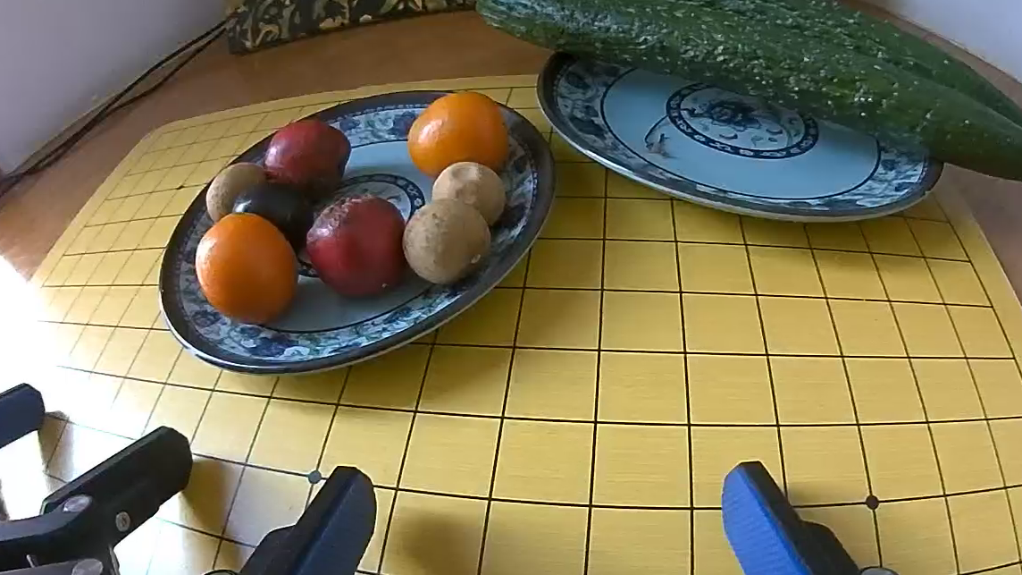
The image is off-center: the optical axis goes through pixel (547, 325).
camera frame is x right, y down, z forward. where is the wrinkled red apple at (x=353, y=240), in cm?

(-5.5, -2.4, 14.5)

